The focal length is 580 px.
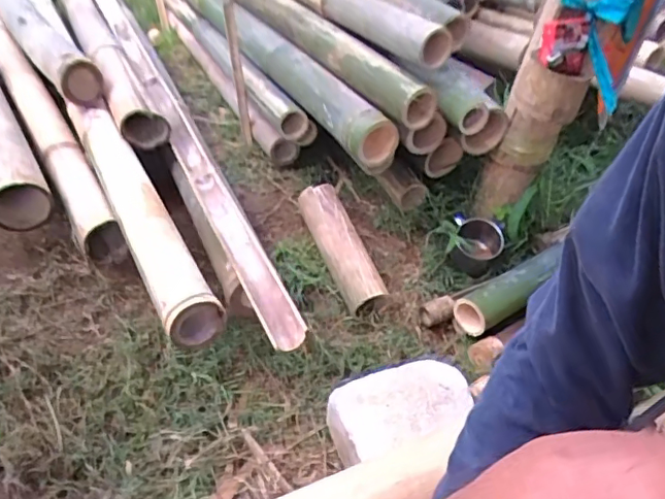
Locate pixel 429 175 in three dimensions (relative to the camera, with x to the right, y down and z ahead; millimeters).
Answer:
(163, -124, 976)

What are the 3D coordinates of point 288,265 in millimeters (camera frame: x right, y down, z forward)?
(-69, 25, 905)

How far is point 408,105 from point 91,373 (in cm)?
55.5

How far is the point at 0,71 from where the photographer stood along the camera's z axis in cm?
124.6

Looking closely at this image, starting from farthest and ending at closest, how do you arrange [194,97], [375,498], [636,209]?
[194,97] > [375,498] > [636,209]

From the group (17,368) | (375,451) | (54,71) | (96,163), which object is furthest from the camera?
(54,71)

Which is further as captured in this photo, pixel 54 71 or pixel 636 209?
pixel 54 71

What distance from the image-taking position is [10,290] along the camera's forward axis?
0.829 meters

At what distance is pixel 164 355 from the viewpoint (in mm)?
802

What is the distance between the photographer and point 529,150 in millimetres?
900

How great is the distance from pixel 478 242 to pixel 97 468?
2.190 ft

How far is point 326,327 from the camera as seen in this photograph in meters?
0.887

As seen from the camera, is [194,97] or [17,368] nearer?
[17,368]

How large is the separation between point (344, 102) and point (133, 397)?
0.509m

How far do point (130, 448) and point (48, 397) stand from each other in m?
0.124

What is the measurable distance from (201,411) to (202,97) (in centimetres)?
78.1

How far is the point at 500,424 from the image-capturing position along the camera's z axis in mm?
424

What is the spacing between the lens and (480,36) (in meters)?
1.101

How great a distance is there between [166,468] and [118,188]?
14.74 inches

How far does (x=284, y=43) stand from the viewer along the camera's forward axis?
102.3 cm

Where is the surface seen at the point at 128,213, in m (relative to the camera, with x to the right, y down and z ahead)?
(-0.269, -0.047, 0.770)

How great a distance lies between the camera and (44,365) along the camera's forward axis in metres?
0.766

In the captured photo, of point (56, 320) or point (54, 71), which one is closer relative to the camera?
point (56, 320)
